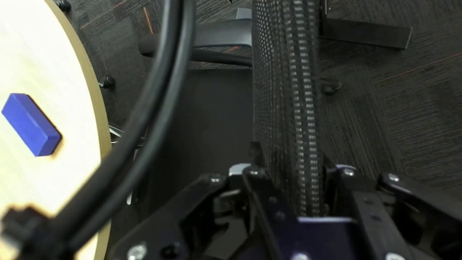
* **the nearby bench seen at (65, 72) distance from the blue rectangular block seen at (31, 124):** 10.9 centimeters
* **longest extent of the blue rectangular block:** 13.0 centimeters
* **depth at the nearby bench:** 46.6 centimeters
